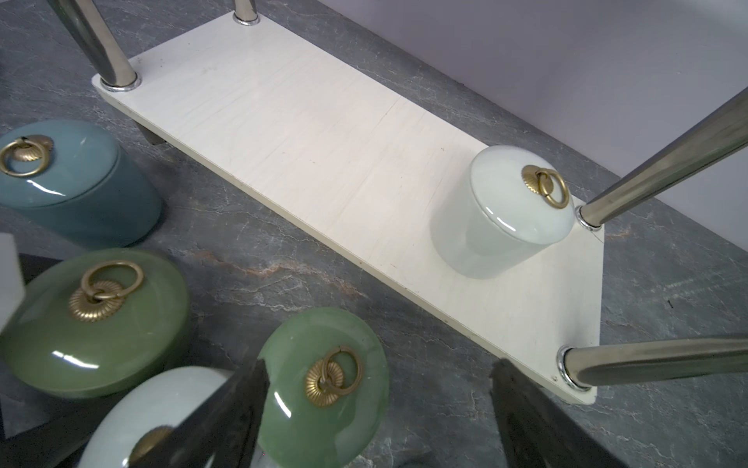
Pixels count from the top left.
(1) Sideways adjustment for the white canister near <505, 213>? (in inches) No need to be exact. Answer in a sentence.
Solution: The TCP must translate sideways to align with the white canister near <505, 213>, by 3 inches right.
(2) Fingertips: closer than 3.6 inches to the teal cylinder near <92, 199>? Write 1 for yes and 0 for no.
Solution: 0
(3) Compute the distance between the fingertips and the green canister near <94, 334>. (in inches) No need to be exact. Answer in a sentence.
Solution: The gap between the jaw tips and the green canister near <94, 334> is about 6 inches.
(4) In the approach direction, what's the distance between the fingertips and the white canister near <505, 213>? (in inches) No need to be exact. Answer in a sentence.
Solution: Along where the gripper points, the separation between its tips and the white canister near <505, 213> is 3 inches.
(5) Tell me the up/down offset of the white canister near <505, 213> relative to the end effector's line of sight in the wrist image. (in inches) No need to be exact. Answer in a sentence.
Solution: Relative to where the jaws point in the wrist view, the white canister near <505, 213> is 1 inch up.
